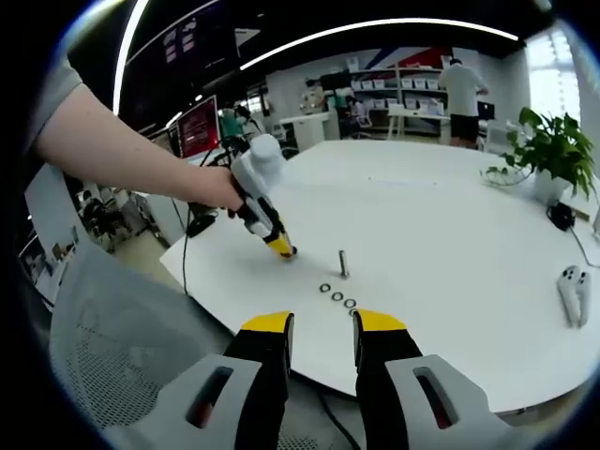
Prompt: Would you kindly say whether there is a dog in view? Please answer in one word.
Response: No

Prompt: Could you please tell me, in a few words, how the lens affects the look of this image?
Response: Wide fisheye distortion, dark corners

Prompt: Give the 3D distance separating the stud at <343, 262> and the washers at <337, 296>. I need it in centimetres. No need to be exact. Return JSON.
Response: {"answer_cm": 6}

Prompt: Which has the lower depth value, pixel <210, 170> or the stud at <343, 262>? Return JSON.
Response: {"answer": "pixel <210, 170>"}

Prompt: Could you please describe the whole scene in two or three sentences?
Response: A large white table fills much of the view, with a small upright metal piece and some small rings on it, and a potted green plant to the right. An arm reaches in from the left holding a device with a yellow tip, while two yellow-tipped gripper fingers show at the bottom. Behind the table is an indoor workspace with shelves, and a person stands near another table.

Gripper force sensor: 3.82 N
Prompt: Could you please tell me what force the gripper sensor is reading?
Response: 3.82 N

